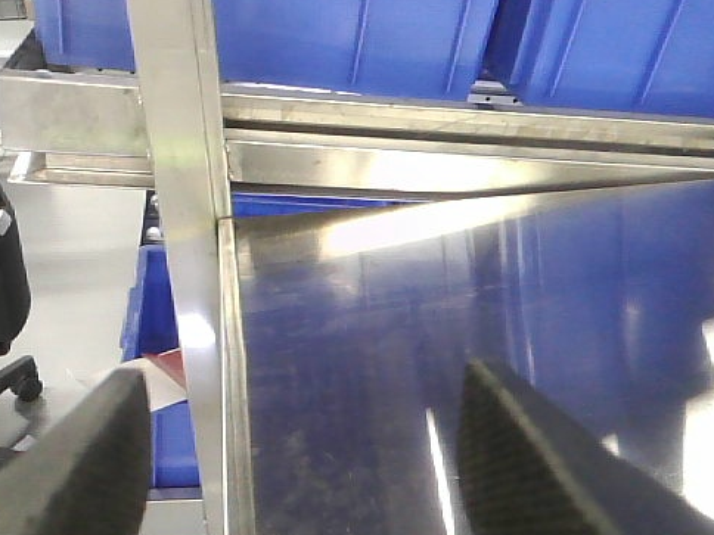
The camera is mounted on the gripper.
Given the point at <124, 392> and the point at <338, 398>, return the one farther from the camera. The point at <338, 398>.
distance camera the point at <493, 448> 0.106 m.
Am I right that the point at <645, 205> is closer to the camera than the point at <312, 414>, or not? No.
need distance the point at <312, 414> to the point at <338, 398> 0.021 m.
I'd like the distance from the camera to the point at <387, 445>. 0.425 m.
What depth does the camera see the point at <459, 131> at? 0.704 m.
